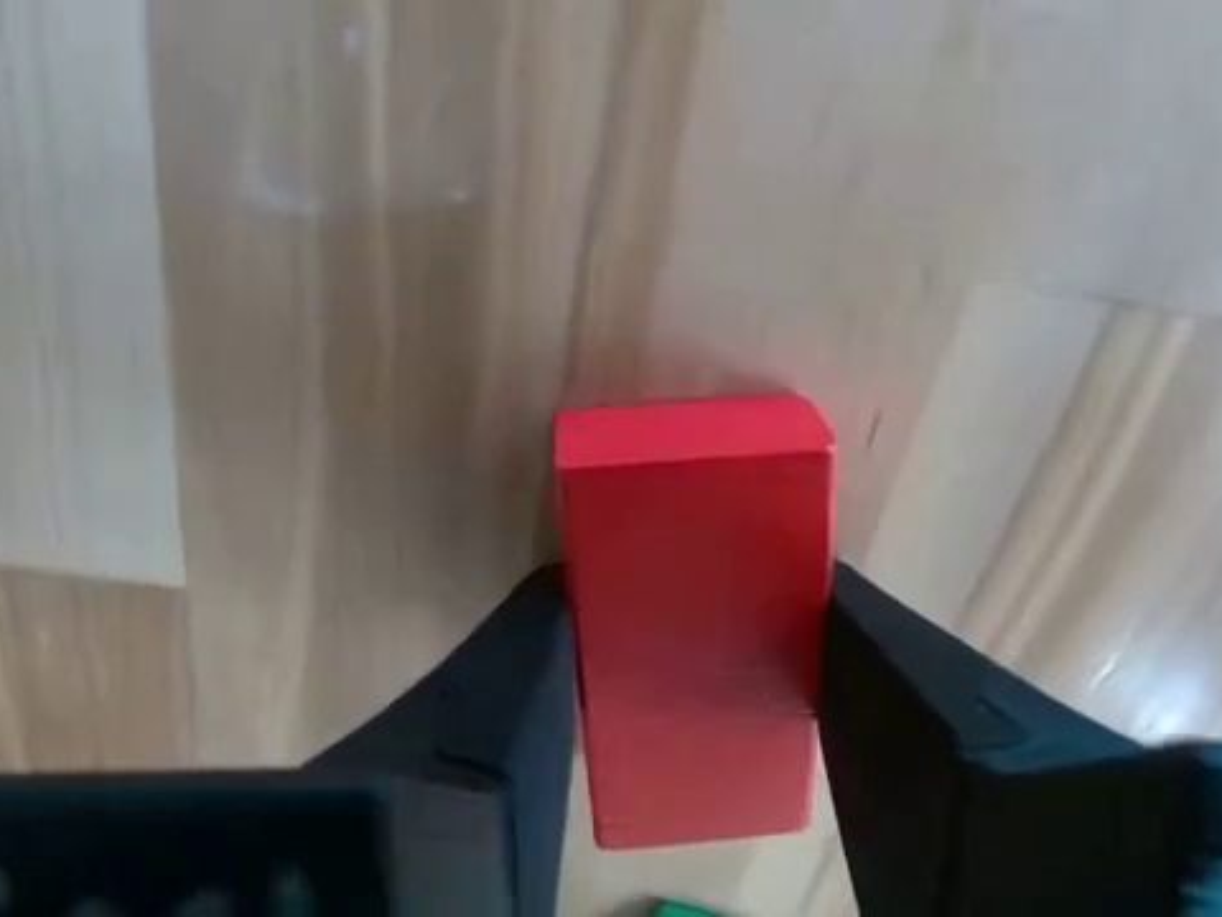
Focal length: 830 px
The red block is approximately 2.8 cm in width.
